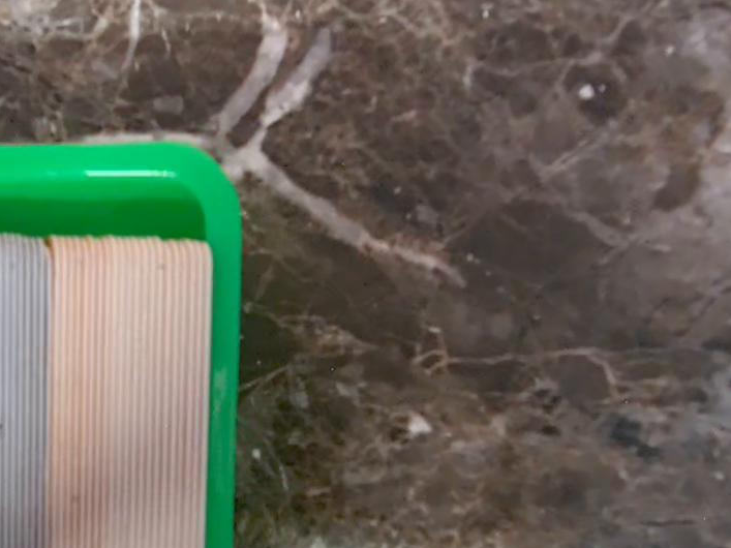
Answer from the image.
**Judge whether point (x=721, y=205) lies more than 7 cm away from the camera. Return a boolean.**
true

